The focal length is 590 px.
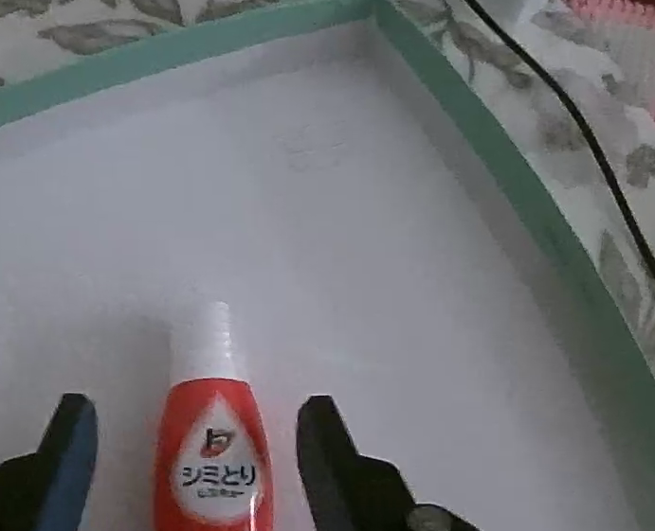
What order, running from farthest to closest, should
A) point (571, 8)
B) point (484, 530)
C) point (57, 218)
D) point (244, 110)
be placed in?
1. point (571, 8)
2. point (244, 110)
3. point (57, 218)
4. point (484, 530)

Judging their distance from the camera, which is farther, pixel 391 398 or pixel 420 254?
pixel 420 254

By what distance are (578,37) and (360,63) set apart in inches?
4.95

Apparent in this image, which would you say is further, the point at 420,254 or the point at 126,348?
the point at 420,254

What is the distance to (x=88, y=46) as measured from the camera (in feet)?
0.668

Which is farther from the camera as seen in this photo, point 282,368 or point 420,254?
point 420,254

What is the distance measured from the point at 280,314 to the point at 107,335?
4.9 centimetres

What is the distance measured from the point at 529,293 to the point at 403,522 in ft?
0.376

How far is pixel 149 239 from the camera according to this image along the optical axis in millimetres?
167

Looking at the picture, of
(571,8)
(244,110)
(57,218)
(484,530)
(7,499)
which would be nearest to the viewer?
(7,499)

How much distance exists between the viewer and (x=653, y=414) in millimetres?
145

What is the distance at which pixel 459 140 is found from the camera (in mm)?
190

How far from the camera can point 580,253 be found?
0.518 ft

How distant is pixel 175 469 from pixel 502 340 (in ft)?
0.336

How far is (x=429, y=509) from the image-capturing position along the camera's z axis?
0.276 feet

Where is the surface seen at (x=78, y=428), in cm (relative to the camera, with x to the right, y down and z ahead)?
(-4.5, 3.1, 9.9)

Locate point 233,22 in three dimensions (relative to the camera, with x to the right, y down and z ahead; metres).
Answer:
(-0.027, -0.078, 0.175)

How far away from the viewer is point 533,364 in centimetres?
16.9

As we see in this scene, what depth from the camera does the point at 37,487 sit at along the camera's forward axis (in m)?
0.078

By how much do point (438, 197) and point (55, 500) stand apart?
0.149m

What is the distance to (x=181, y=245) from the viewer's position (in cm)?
16.8

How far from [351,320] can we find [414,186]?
0.053 metres

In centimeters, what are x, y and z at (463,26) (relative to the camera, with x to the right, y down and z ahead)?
(6.4, -10.2, 23.8)
